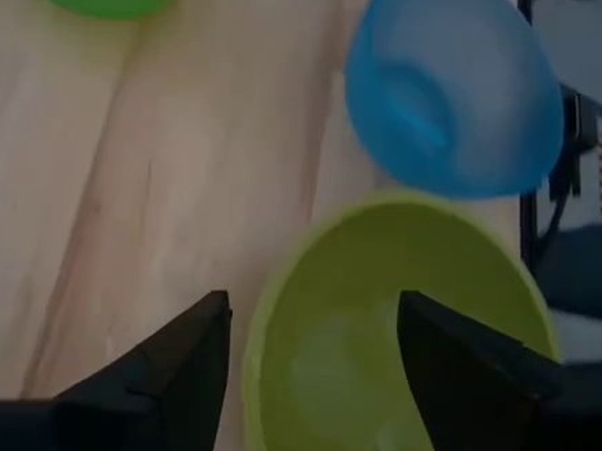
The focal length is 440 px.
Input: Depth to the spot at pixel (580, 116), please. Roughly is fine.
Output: 382mm.
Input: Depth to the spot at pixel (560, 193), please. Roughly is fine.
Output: 395mm.
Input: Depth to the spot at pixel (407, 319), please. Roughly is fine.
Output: 101mm.
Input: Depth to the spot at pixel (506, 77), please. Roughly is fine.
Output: 369mm.
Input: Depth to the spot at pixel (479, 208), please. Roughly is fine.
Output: 377mm.
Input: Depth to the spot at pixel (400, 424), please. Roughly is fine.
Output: 286mm.
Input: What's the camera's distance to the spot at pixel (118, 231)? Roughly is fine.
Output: 242mm.
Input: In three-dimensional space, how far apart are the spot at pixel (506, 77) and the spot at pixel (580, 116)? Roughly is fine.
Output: 75mm.
